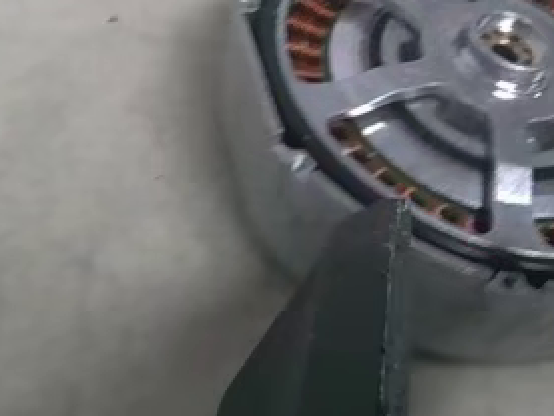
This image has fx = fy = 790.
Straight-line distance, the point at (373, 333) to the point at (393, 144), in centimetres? Roughly 4.9 cm.
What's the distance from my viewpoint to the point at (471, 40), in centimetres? About 12.1 cm from the camera.
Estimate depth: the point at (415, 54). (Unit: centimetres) 12.6 cm from the camera.
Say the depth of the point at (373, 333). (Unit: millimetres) 69 mm.
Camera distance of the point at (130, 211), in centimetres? The depth is 11.8 cm.
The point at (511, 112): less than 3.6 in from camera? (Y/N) N
